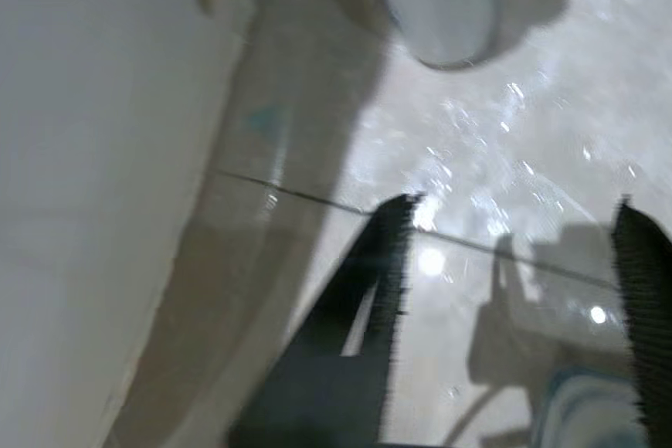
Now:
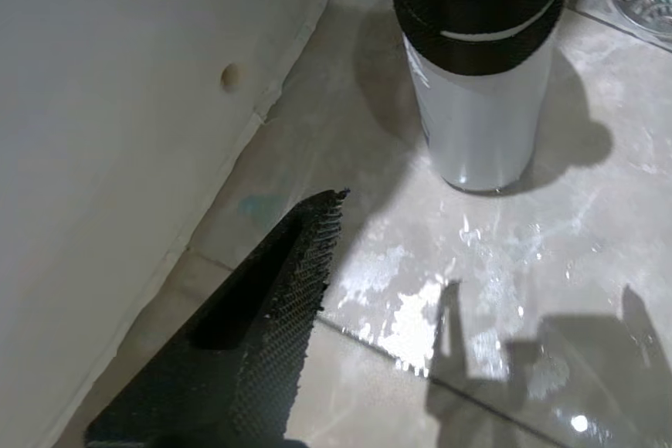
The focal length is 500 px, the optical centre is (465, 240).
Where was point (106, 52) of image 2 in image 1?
out of view
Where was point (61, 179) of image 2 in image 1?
[93, 112]
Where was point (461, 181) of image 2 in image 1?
[435, 59]
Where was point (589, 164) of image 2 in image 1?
[549, 22]
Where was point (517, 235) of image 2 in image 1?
[494, 100]
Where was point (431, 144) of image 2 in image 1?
[400, 27]
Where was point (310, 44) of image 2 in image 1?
out of view
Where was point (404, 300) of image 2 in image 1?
[407, 175]
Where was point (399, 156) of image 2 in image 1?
[374, 48]
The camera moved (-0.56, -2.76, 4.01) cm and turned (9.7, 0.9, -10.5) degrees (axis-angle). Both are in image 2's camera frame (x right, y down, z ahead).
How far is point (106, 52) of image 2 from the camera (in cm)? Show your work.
Same point in image 1: out of view, so can't triangulate
Depth by eye ≈ 19.6 cm
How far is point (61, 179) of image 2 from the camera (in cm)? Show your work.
Same point in image 1: (93, 112)
Lens distortion: small
With the camera's turn undone = (93, 112) rotated by (-9.7, -0.9, 10.5) degrees = (117, 134)
Parallax in x = 117 - 61 = 56 px
Pixels from centre = 117 - 465 = -348 px
Depth = (focal length * move right - pixels from centre * move ahead) / parallax = (500 * (-0.56) - (-348) * 4.01) / 56 = (-280 - (-1395.48)) / 56 = 1115.48 / 56 = 19.9 cm
